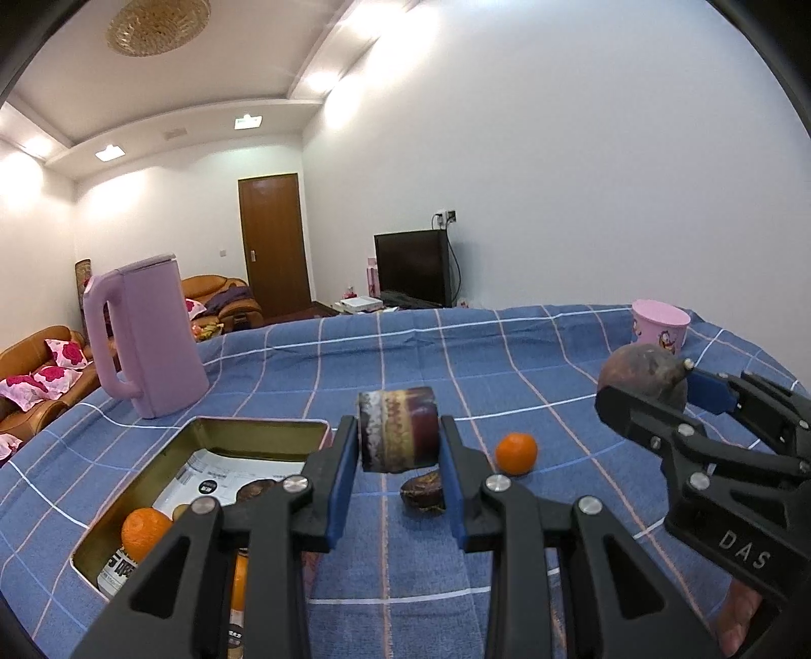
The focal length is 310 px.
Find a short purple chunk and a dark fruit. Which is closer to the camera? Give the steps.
Short purple chunk: pixel (398, 430), depth ≈ 10.6 cm
Dark fruit: pixel (423, 491), depth ≈ 18.6 cm
Depths: 10.6 < 18.6
Closer to the camera: short purple chunk
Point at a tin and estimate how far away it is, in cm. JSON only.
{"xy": [202, 446], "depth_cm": 25.3}
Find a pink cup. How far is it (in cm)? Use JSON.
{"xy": [660, 324], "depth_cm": 30.7}
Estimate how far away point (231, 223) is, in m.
3.526
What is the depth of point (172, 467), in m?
0.207
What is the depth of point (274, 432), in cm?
24.4
